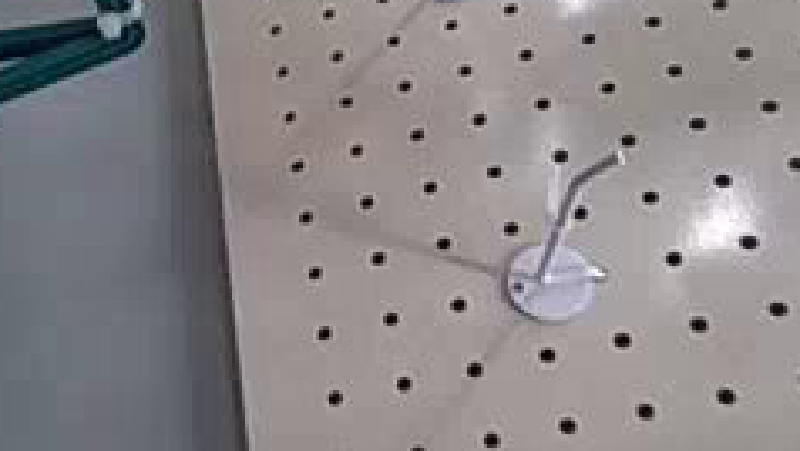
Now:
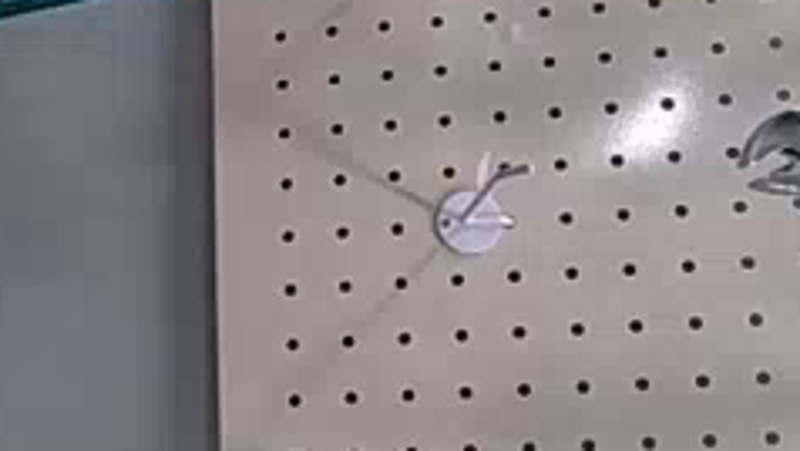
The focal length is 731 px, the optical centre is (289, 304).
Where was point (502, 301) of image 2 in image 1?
[613, 374]
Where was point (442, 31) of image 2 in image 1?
[472, 80]
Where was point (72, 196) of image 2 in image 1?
[75, 330]
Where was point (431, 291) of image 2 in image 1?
[516, 374]
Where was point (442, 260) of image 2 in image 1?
[523, 334]
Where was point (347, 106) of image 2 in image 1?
[376, 175]
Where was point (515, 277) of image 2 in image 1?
[624, 342]
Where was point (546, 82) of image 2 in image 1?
[609, 110]
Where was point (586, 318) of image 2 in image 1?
[735, 380]
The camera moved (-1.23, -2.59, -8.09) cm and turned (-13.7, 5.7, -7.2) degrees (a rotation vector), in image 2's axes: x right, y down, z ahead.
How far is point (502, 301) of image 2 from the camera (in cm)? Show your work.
In image 1: (613, 374)
Lens distortion: small
With the camera's turn undone = (613, 374) rotated by (13.7, -5.7, 7.2) degrees = (529, 234)
Shift in y = 234 - 301 = -67 px
Pixels from centre = 234 - 304 = -70 px
Depth = (focal length * move down - pixels from centre * move ahead) / shift = (731 * (-2.59) - (-70) * (-8.09)) / (-67) = (-1893.29 - 566.3) / (-67) = -2459.59 / (-67) = 36.7 cm
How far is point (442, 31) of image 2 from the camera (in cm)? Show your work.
In image 1: (472, 80)
Lens distortion: small
With the camera's turn undone = (472, 80) rotated by (13.7, -5.7, 7.2) degrees = (452, -99)
Shift in y = -99 - 31 = -130 px
Pixels from centre = -99 - 304 = -403 px
Depth = (focal length * move down - pixels from centre * move ahead) / shift = (731 * (-2.59) - (-403) * (-8.09)) / (-130) = (-1893.29 - 3260.27) / (-130) = -5153.56 / (-130) = 39.6 cm
